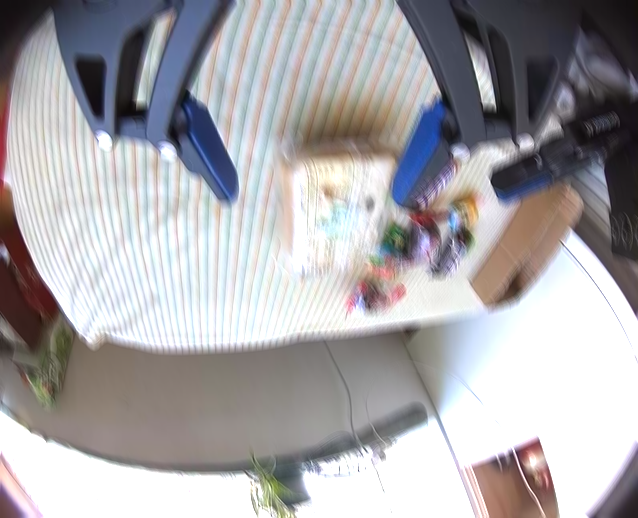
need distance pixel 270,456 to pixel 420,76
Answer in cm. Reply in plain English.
Roughly 71.2 cm in a straight line.

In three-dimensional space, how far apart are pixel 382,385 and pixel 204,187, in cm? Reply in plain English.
72.4 cm or so.

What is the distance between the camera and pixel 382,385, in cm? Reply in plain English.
67.5 cm, roughly.

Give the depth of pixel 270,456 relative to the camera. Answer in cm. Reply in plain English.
45.3 cm or so.

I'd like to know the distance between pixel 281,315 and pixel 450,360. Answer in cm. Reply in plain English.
Around 59.5 cm, point to point.

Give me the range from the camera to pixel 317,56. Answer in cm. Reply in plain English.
It's 11.8 cm away.

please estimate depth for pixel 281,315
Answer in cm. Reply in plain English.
Somewhere near 29.7 cm.

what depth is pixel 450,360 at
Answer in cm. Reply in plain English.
I'd say 62.3 cm.

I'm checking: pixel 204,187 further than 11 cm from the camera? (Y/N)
Y.

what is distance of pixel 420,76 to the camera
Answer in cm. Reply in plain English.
13.8 cm.

